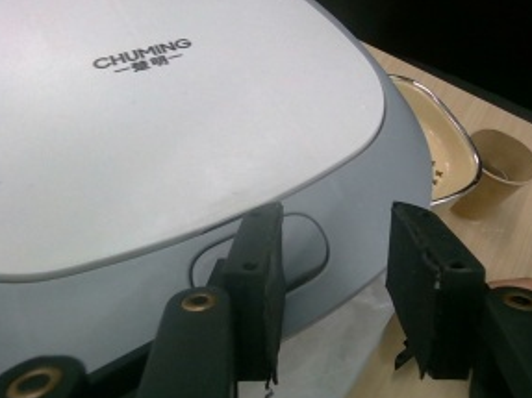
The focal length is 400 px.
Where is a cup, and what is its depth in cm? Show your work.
Pixel: (510, 161)
Opposite edges: (486, 216), (509, 135)
Apparent span = √((509 - 486)² + (216 - 135)²) = 84 px
Actual span ≈ 8.5 cm
Distance from the camera = focal length · actual span / apparent span = 400 · 8.5 / 84 = 40.5 cm
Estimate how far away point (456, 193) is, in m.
0.298
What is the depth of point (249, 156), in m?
0.137
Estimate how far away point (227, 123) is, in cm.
14.3
